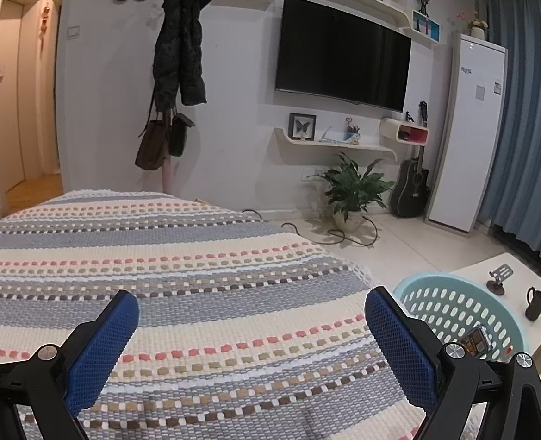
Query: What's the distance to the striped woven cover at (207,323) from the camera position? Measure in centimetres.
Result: about 22.6 centimetres
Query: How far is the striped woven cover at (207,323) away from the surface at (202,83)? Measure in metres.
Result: about 1.243 metres
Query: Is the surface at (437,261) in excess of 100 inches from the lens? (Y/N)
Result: N
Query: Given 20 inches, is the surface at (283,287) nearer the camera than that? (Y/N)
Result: Y
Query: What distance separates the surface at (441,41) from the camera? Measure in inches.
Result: about 74.0 inches
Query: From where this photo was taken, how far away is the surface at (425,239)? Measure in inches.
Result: about 80.7 inches
